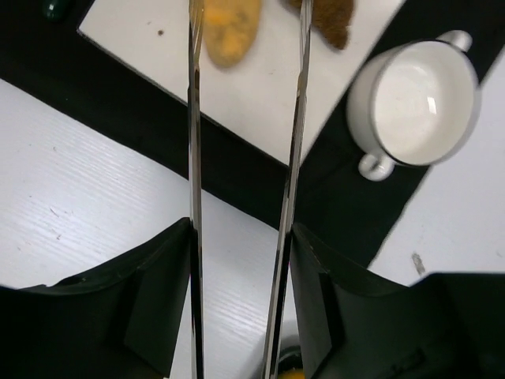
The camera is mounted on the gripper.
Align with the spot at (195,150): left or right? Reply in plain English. It's left for the spot at (195,150).
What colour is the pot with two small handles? White
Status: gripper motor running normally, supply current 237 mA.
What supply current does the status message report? 237 mA
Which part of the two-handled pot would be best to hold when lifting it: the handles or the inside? Handles
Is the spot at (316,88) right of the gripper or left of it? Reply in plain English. The answer is right.
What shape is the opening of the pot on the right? Round
